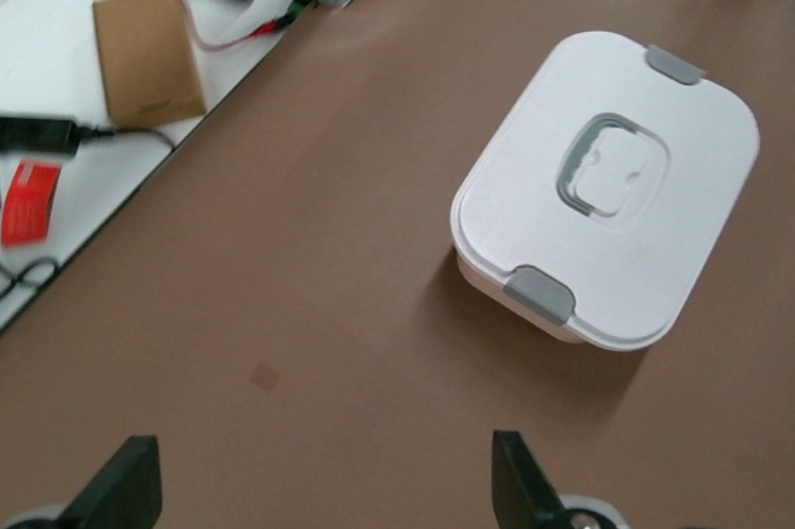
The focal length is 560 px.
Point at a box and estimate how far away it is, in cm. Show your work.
Pixel: (589, 210)
Endpoints: (503, 125), (709, 255)
Size in the image = sqrt((709 - 503)^2 + (255 - 125)^2) = 244 px
Physical size ≈ 23.9 cm
Depth = focal length * physical size / size in the image = 560 * 23.9 / 244 = 54.9 cm
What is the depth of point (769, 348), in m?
0.662
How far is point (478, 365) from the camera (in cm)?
65.7
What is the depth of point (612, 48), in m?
0.625
